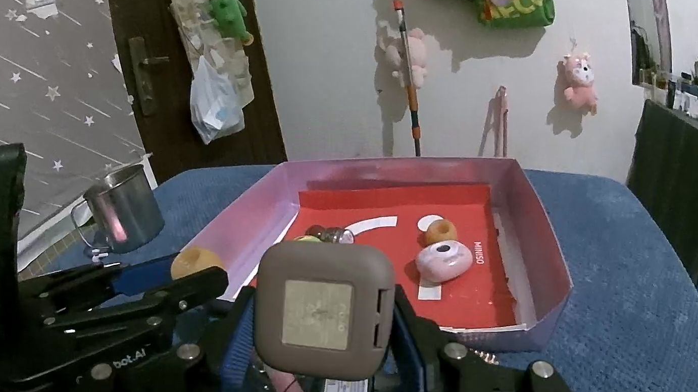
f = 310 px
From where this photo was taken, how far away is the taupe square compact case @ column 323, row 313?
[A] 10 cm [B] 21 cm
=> [A]
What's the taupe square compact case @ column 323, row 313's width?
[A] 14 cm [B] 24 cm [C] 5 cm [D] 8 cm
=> [C]
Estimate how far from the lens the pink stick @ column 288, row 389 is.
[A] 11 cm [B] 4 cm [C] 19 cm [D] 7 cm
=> [C]
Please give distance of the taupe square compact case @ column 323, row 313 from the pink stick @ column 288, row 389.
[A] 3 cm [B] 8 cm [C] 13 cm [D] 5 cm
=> [C]
